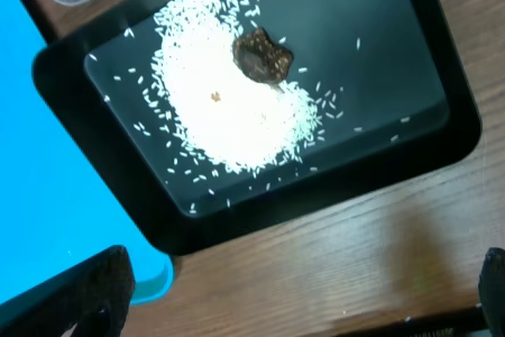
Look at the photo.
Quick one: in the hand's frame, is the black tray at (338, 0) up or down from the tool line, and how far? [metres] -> up 0.050 m
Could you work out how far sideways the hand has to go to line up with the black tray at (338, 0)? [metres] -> right 0.022 m
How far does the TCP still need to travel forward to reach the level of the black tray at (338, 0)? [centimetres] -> 19.2 cm
